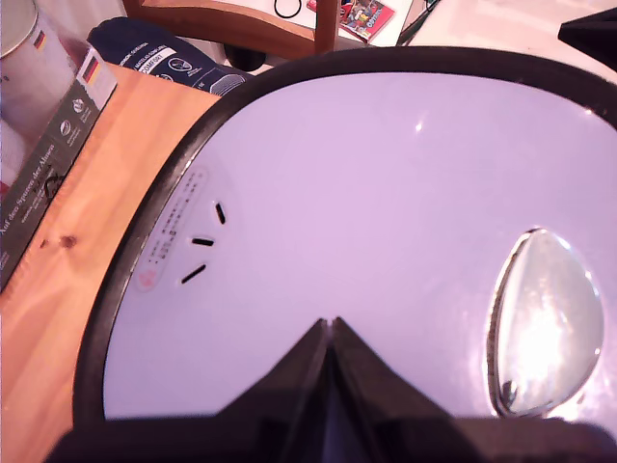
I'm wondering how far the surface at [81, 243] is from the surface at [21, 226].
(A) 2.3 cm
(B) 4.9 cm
B
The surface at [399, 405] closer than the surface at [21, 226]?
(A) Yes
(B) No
A
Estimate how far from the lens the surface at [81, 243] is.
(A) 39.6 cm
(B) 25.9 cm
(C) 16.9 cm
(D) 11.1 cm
A
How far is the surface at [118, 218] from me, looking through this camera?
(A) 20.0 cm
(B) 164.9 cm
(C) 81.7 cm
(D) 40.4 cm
D
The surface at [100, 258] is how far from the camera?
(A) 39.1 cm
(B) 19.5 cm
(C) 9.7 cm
A
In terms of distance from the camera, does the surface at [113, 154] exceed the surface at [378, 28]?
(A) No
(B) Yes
A
